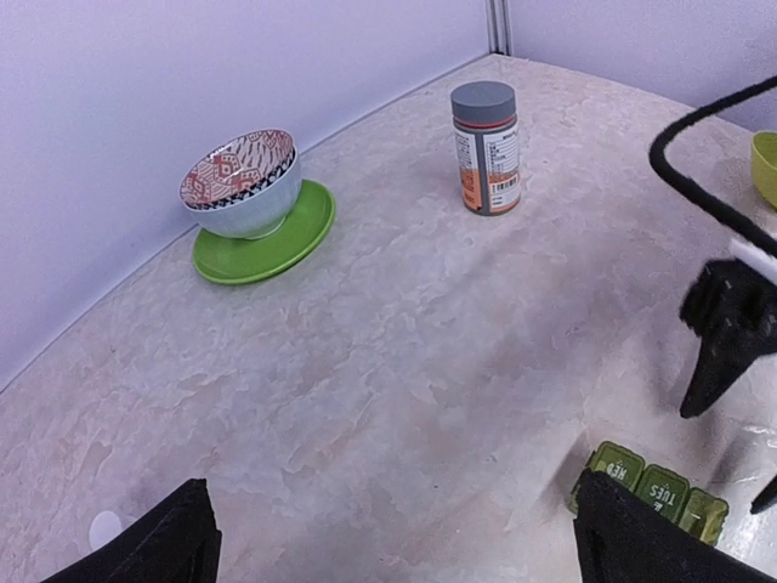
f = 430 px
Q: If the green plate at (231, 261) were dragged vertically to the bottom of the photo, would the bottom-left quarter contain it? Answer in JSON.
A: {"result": "yes"}
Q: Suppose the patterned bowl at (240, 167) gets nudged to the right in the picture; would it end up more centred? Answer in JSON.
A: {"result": "yes"}
